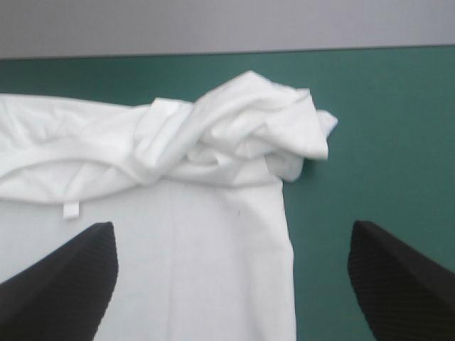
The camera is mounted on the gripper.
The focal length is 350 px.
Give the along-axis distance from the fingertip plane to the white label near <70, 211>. ~0.214 m
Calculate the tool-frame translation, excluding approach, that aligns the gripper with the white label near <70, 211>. Left 0.161 m, down 0.109 m
